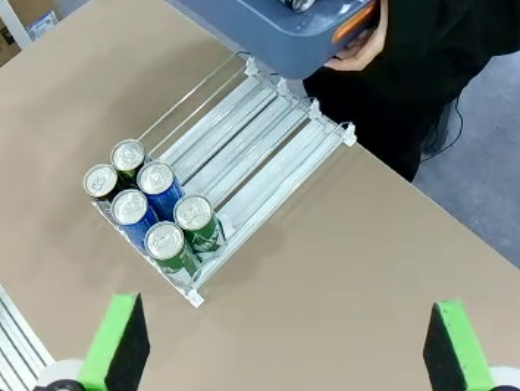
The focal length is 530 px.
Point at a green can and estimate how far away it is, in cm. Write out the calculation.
Location: (196, 216)
Edge pixels: (184, 232), (217, 216)
Span in pixels = √((217 - 184)² + (232 - 216)²) = 37 px
Actual span ≈ 4.8 cm
Distance = focal length · actual span / span in pixels = 530 · 4.8 / 37 = 68.8 cm
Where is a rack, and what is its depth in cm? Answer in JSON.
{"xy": [241, 141], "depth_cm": 88.5}
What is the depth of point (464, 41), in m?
0.666
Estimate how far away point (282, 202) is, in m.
0.831
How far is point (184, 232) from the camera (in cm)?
69.0
